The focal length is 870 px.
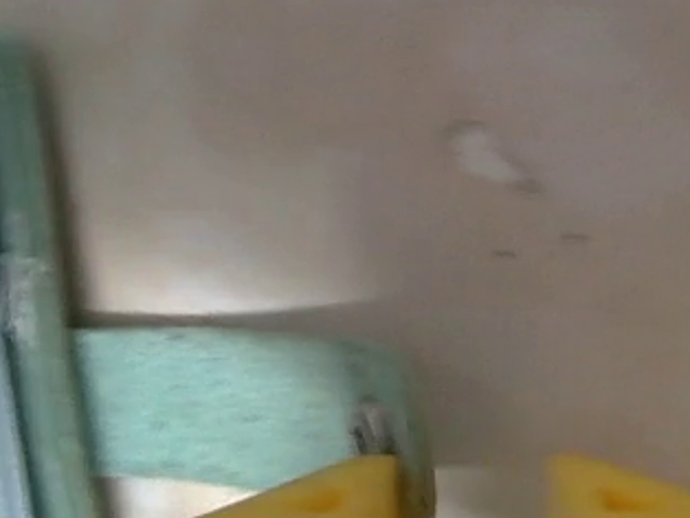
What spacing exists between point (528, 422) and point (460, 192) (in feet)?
0.094

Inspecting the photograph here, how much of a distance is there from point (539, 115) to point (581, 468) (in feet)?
0.124

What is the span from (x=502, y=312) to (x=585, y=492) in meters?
0.026

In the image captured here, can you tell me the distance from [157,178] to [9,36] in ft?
0.096

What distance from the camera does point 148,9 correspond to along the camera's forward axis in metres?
0.112

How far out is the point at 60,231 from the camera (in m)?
0.126

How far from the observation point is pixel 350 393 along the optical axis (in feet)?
0.365

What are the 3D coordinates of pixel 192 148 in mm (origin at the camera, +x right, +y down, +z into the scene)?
(-19, -14, 114)

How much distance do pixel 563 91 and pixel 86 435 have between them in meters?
0.080

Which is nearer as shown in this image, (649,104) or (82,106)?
(649,104)

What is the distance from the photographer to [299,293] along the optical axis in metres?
0.112

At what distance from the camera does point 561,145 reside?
0.307 ft

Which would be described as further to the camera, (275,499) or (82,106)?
(82,106)

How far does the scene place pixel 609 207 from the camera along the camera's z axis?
9.3cm

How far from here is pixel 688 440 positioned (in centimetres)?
9.5

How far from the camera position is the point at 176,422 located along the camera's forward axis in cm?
12.2

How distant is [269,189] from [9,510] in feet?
0.183

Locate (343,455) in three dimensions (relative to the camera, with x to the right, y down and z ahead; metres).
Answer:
(0.000, 0.025, 0.113)

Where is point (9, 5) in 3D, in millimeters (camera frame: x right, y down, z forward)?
(-45, -35, 121)

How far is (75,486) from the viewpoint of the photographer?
12.6 centimetres
